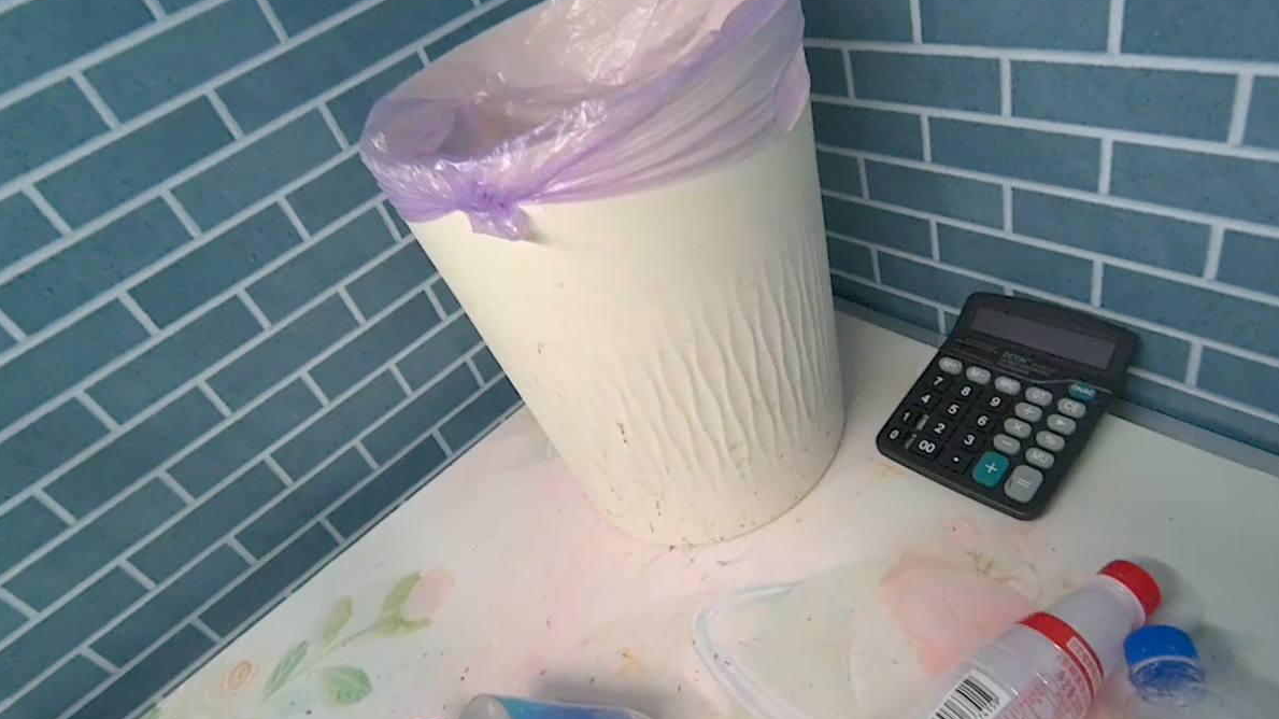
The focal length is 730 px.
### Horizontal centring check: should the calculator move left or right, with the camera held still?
left

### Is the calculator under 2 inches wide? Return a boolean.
false

